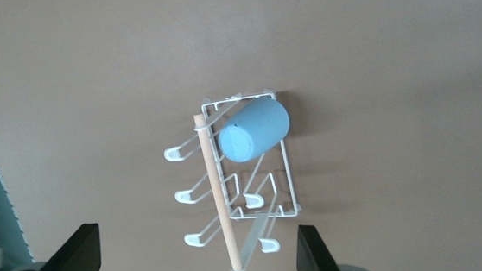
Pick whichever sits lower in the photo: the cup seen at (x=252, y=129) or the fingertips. The fingertips.
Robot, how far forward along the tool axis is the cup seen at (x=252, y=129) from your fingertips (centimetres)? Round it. 27 cm.
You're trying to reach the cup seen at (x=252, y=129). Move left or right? Right.
